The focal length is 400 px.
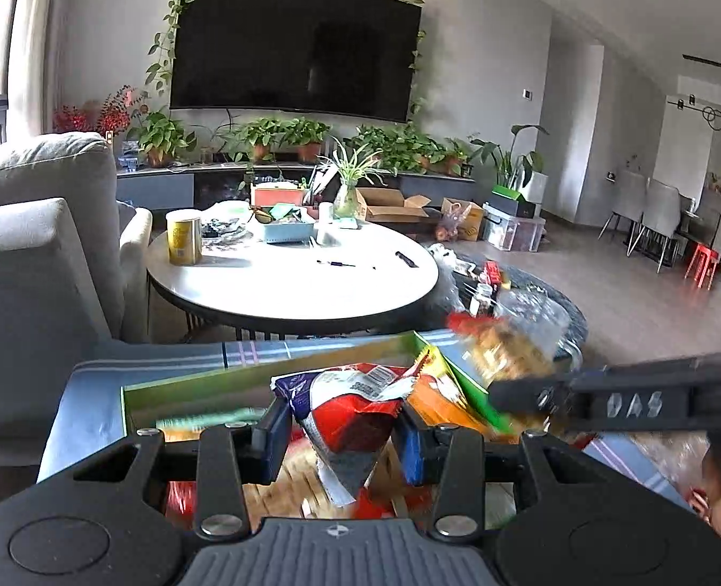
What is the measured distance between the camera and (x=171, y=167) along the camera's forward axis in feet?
6.62

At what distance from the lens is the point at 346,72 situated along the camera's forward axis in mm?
2311

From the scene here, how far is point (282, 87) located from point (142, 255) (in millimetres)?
1877

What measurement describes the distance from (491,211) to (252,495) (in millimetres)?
2811

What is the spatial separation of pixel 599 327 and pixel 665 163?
392.3 cm

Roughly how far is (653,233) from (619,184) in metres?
0.65

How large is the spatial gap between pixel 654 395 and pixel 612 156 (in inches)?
192.30

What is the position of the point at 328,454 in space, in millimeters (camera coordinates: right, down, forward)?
(-10, 54, 127)

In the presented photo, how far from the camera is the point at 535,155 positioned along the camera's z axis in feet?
10.15

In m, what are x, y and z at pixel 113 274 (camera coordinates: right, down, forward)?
(-0.377, -0.034, 0.532)

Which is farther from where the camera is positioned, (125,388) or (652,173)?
(652,173)

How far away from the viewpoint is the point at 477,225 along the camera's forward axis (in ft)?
9.01

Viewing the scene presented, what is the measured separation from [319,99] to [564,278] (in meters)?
1.99

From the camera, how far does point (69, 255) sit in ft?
1.17

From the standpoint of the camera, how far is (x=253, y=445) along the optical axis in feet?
0.33

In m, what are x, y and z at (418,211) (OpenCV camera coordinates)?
(0.358, -0.500, 2.409)

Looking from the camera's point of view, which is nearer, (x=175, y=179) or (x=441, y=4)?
(x=175, y=179)

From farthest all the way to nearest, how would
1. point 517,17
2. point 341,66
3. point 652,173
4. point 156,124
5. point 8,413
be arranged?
point 652,173 > point 517,17 > point 341,66 > point 156,124 > point 8,413

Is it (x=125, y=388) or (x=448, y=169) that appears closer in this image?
(x=125, y=388)

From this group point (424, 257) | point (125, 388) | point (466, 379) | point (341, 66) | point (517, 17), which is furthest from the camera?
point (517, 17)

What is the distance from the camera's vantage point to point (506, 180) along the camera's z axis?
300.4 centimetres

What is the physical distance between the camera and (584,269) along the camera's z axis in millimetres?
2777

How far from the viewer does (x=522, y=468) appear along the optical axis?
0.273 ft
